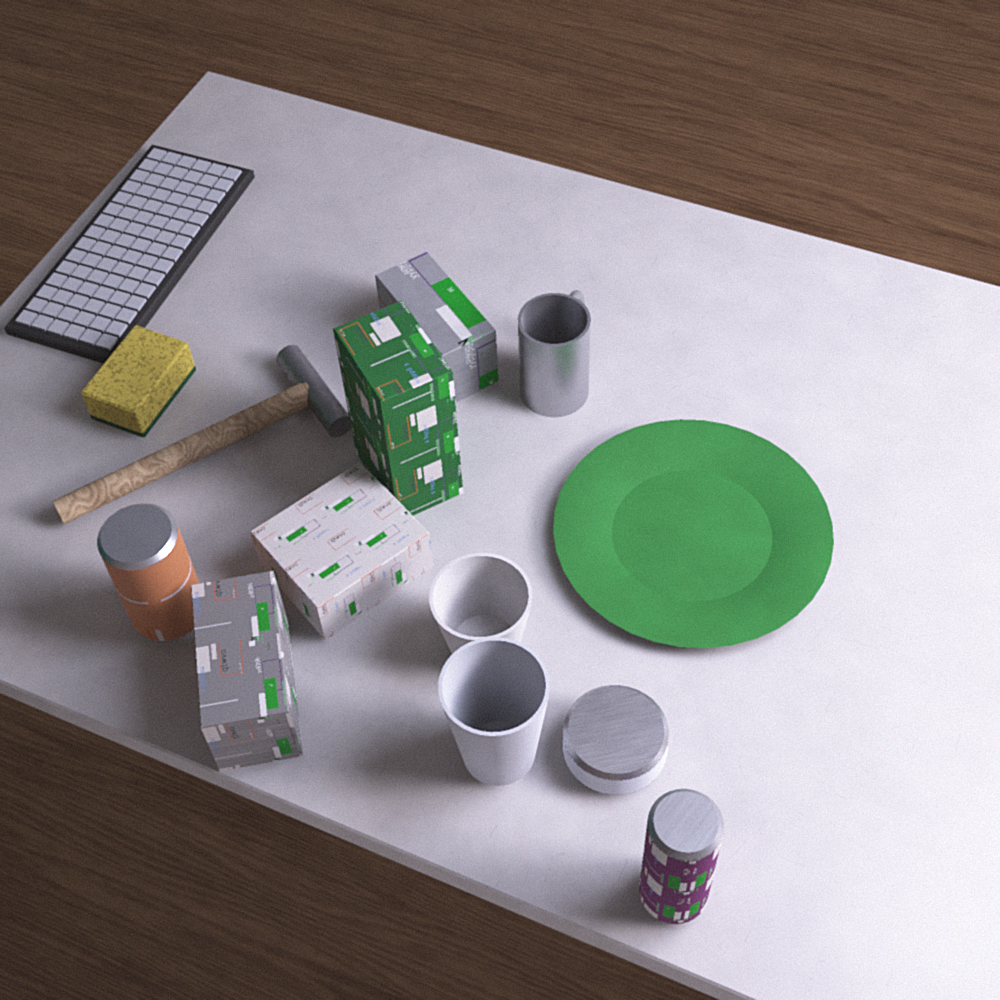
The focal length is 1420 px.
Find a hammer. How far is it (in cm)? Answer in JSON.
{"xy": [216, 437], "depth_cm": 134.6}
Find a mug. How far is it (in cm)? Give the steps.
Pixel: (554, 366)
Edges: (554, 293), (554, 416)
Size in pixels = 416 − 293 = 123 px
Actual size ≈ 11.8 cm
Depth = focal length × actual size / size in pixels = 1420 × 11.8 / 123 = 136.2 cm
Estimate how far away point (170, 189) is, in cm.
156.3
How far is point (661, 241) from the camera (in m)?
1.51
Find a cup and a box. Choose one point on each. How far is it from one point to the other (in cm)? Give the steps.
Cup: pixel (480, 599), depth ≈ 122.9 cm
Box: pixel (401, 406), depth ≈ 118.8 cm
Gap across the image ≈ 17.6 cm
Depth gap = 122.9 − 118.8 = 4.1 cm
Total distance = √(gap across the image² + depth gap²) = √(17.6² + 4.1²) = 18.1 cm
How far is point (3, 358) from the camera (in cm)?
144.5
